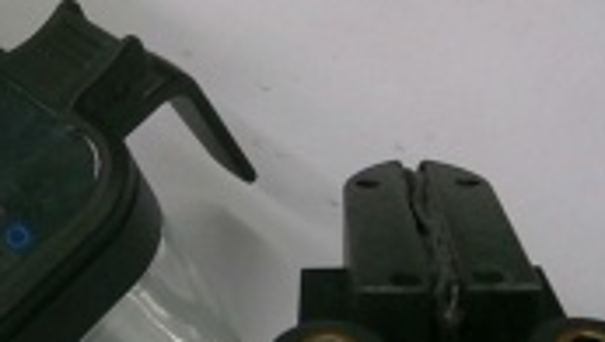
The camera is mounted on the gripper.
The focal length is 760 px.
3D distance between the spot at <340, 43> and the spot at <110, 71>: 0.117 m
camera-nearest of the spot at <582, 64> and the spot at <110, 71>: The spot at <110, 71>
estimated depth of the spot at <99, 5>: 0.298 m
